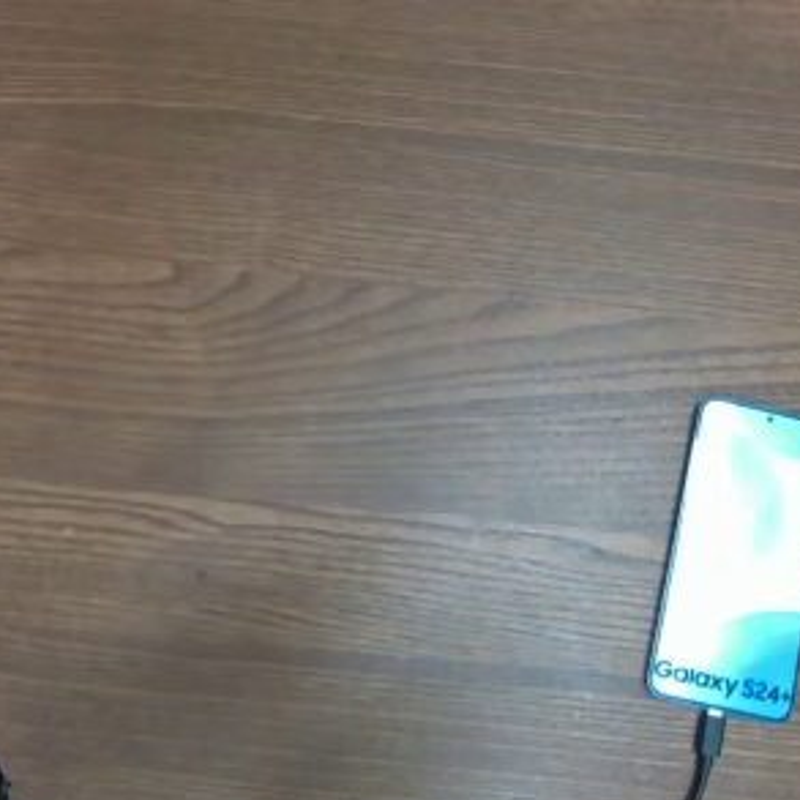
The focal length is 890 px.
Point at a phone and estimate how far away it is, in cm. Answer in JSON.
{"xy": [754, 501], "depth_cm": 45.7}
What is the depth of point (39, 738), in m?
0.428
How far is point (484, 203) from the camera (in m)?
0.480
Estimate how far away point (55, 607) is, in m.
0.436
